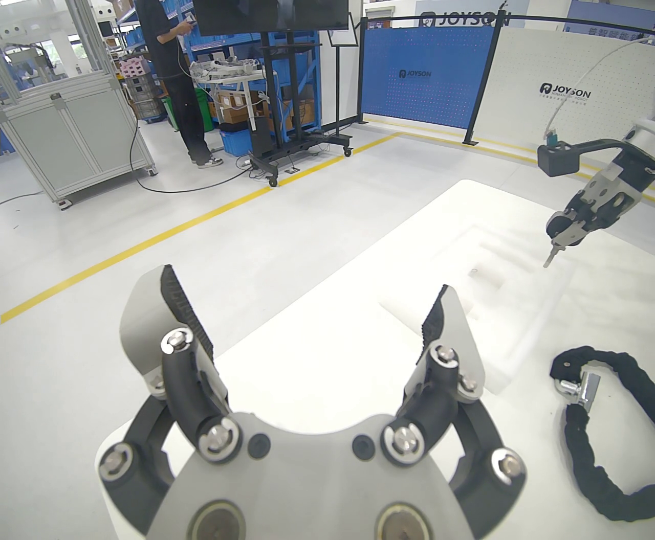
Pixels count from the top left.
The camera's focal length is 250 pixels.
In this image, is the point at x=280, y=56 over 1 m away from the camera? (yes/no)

Yes

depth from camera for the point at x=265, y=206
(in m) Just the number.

1.88

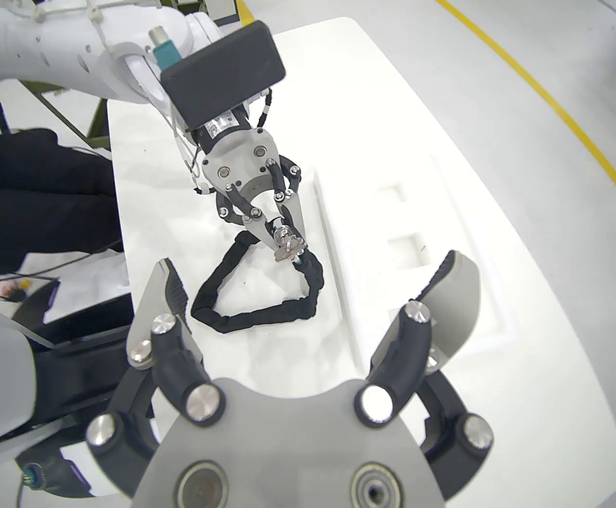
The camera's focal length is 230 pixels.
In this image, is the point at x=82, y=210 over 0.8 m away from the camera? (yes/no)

No

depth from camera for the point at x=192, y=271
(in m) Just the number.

0.36

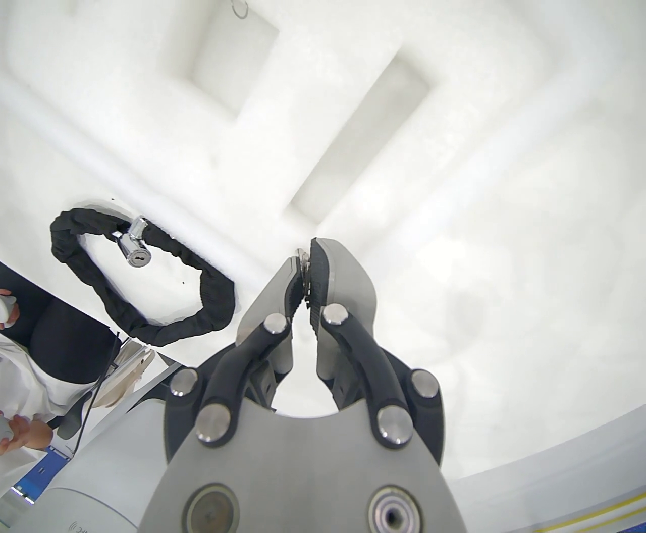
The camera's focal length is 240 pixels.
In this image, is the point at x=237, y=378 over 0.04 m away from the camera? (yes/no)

Yes

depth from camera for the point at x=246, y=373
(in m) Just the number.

0.07

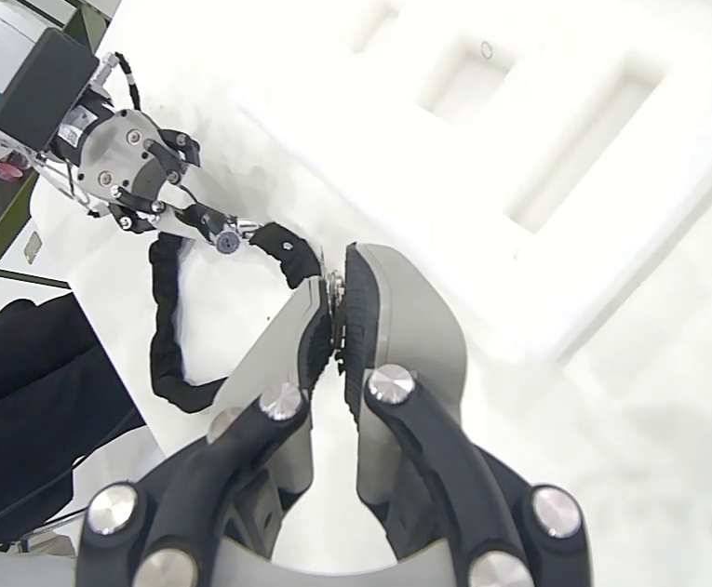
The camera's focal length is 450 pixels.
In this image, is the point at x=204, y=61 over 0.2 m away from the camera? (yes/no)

Yes

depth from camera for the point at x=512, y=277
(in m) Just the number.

0.23

